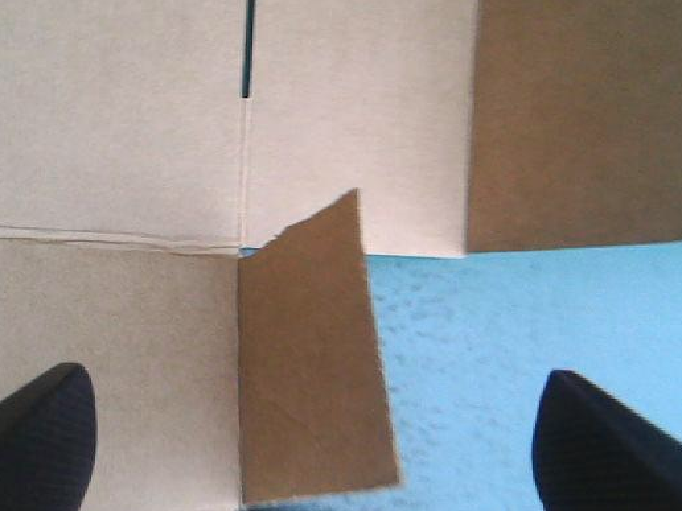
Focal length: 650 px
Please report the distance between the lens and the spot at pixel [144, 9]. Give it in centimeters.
25.1 cm
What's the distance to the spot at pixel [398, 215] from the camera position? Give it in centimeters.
30.4 cm
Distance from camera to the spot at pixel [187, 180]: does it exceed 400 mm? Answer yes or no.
No
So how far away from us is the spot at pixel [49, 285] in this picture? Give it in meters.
0.233 m
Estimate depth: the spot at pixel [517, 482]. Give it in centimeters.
33.2 cm
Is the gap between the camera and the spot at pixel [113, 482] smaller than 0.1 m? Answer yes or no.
No
